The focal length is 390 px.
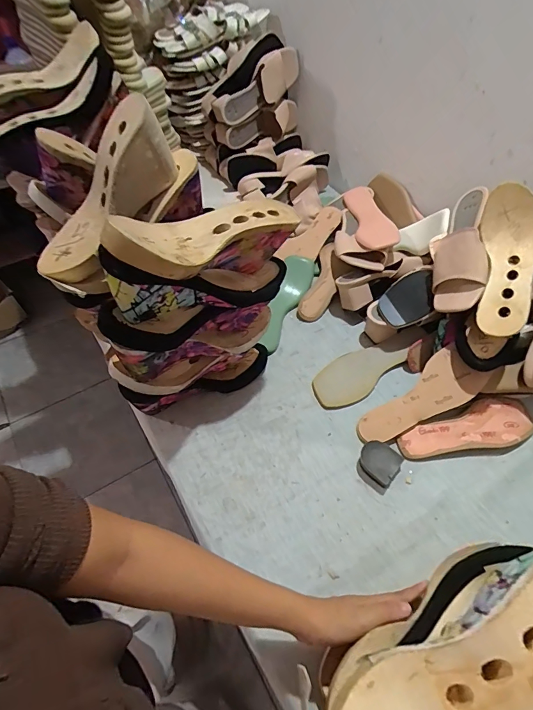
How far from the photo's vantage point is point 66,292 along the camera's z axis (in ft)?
1.658

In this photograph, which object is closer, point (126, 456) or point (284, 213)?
point (284, 213)

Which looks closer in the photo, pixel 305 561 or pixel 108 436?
pixel 305 561

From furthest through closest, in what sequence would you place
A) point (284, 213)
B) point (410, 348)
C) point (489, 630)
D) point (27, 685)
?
point (410, 348), point (284, 213), point (489, 630), point (27, 685)

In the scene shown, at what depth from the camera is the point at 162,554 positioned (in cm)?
35.2

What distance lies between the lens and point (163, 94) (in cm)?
83.4

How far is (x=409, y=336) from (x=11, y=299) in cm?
148.0

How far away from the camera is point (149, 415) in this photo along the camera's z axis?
2.091ft

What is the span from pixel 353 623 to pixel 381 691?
10.7 centimetres

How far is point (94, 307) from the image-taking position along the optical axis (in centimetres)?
52.3

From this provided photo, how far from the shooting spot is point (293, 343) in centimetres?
73.3

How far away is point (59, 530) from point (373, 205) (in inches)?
31.77

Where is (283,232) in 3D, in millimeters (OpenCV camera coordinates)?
(20, -148, 474)

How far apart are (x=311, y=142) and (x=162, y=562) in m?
1.186

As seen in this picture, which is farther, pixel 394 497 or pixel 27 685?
pixel 394 497

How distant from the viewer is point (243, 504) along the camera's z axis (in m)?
0.566

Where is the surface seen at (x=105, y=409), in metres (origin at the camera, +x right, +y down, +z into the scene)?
(-0.574, 0.195, 1.400)

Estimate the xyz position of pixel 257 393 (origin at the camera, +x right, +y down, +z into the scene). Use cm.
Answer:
(-1.6, 6.5, 66.4)

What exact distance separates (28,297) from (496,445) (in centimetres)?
158.9

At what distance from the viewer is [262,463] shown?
59.9 centimetres

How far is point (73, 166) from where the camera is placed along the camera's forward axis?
0.522m

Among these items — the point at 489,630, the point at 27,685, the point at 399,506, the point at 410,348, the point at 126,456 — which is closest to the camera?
the point at 27,685

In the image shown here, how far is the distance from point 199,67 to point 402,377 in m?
0.846
